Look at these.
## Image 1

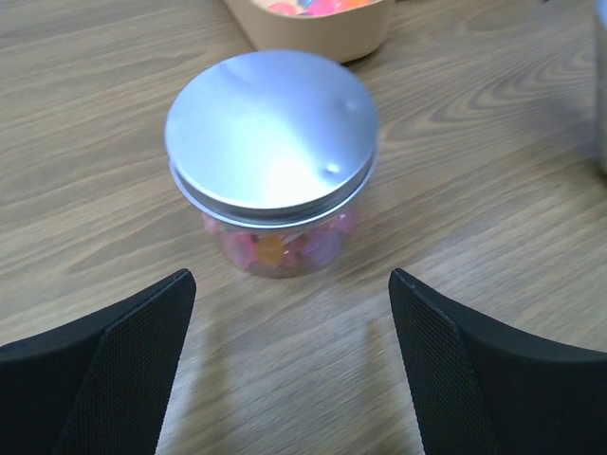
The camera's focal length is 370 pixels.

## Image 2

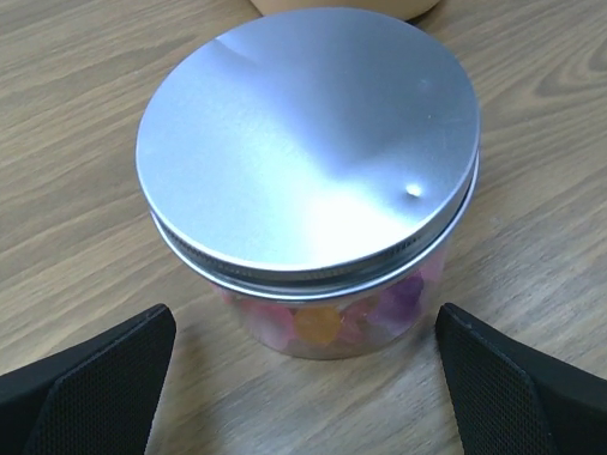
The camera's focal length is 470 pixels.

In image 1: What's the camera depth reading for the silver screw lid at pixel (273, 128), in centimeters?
The silver screw lid at pixel (273, 128) sits about 14.1 cm away.
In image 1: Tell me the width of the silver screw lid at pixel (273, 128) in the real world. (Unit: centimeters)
I'd estimate 7.9 cm.
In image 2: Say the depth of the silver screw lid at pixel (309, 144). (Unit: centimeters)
That's 10.6 cm.
